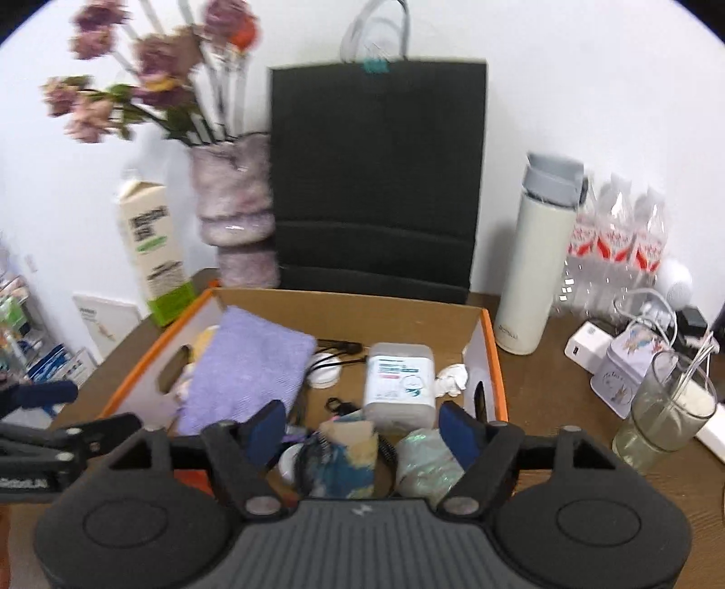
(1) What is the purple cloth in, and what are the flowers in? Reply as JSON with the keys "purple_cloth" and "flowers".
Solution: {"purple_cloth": "in the open box", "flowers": "in the vase"}
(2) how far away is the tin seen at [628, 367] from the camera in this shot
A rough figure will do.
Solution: 11 in
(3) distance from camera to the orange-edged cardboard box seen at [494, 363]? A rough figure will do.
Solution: 11 in
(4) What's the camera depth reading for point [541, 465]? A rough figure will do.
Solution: 3 in
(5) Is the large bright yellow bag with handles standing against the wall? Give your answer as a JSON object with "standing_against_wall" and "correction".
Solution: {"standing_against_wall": true, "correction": "The large bag with handles is black, not bright yellow."}
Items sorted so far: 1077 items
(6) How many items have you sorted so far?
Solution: I have sorted 1077 items so far.
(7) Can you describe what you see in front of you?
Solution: I see a brown tabletop against a white wall, with an open box full of assorted items in the middle. Behind and around it are a vase of flowers, a large black bag, a carton, a pale flask, some clear plastic bottles and a glass. My black gripper is at the bottom of the view.
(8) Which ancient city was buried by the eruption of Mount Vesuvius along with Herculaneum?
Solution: Pompeii
